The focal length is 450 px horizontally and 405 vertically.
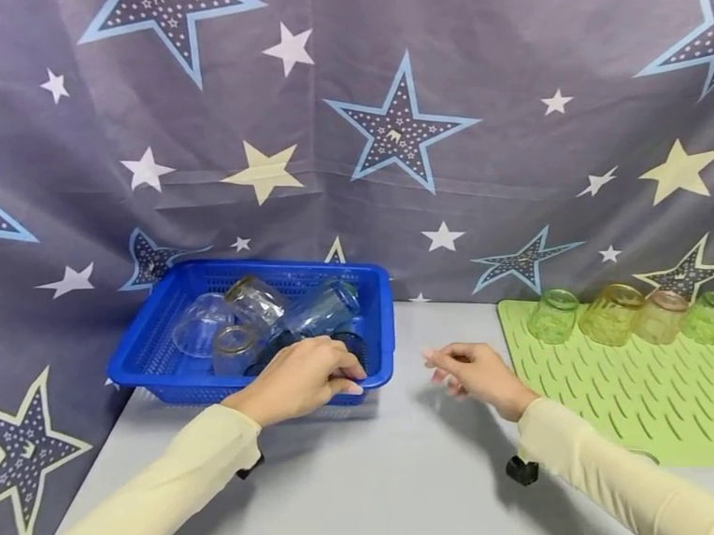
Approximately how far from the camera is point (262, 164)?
0.630 metres

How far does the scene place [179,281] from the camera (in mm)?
753

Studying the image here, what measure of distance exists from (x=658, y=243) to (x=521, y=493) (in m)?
0.492

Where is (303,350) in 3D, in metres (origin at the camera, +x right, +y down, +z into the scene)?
(-0.057, 0.098, 0.488)

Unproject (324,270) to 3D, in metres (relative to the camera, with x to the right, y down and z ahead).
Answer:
(-0.054, 0.006, 0.768)

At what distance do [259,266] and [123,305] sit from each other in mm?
210

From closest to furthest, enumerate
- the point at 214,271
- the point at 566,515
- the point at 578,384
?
1. the point at 566,515
2. the point at 578,384
3. the point at 214,271

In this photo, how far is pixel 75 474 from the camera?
21.94 inches

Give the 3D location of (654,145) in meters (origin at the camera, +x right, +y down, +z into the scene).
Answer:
(0.420, -0.190, 0.615)

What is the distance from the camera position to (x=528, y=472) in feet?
1.587

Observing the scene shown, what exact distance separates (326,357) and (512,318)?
44.0 cm

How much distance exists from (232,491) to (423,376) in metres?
0.303

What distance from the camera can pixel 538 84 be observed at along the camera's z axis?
1.686 feet

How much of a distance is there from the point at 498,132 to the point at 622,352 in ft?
1.517

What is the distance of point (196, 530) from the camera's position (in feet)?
1.713

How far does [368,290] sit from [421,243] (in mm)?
128

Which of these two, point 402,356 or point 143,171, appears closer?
point 143,171

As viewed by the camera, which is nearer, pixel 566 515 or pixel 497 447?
pixel 566 515

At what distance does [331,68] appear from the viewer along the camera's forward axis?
1.841 ft

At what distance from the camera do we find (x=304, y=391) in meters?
0.463

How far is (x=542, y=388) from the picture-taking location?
667 mm

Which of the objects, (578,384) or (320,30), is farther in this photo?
(578,384)

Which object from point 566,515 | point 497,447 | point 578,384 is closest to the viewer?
point 566,515
